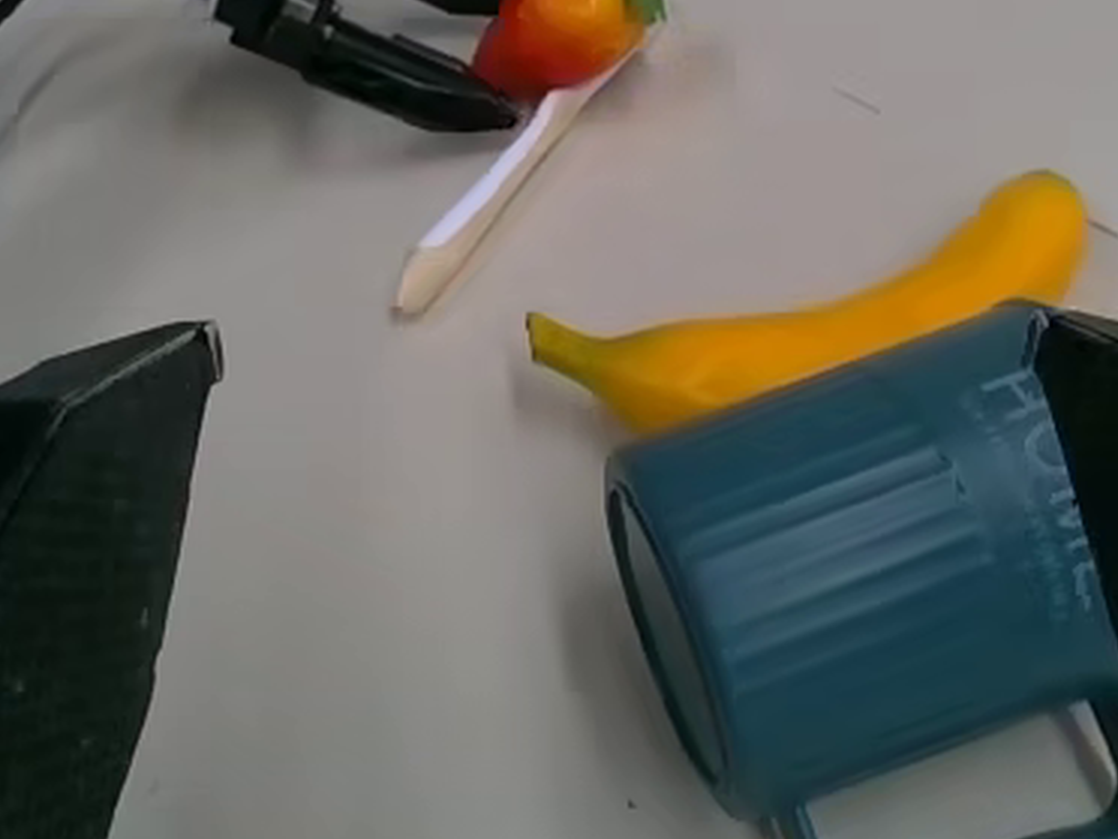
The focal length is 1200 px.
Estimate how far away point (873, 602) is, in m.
0.20
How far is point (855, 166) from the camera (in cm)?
38.2
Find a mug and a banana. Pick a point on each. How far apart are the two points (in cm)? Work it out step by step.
Mug: at (894, 575), depth ≈ 19.7 cm
Banana: at (824, 326), depth ≈ 28.6 cm
Gap across the image ≈ 3.7 cm
Depth gap = 28.6 - 19.7 = 8.9 cm
Total distance = sqrt(gap across the image^2 + depth gap^2) = sqrt(3.7^2 + 8.9^2) = 9.6 cm
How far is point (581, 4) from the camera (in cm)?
38.0
